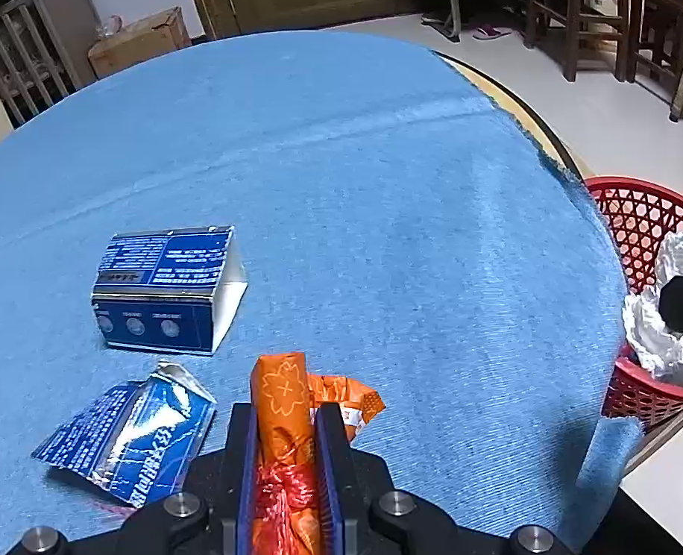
Operator: Give me the depth of the point at (521, 202). In centimeters, please. Round it.
Robot: 30
Operator: Tell me the distance from the viewpoint to the point at (225, 35). In centimeters, please. Round it.
Robot: 231
Operator: What's the depth of the point at (195, 24) in this frame (centimeters)? Round it.
Robot: 221
Operator: the depth at the point at (353, 459) (centimeters)? Round it.
Robot: 9
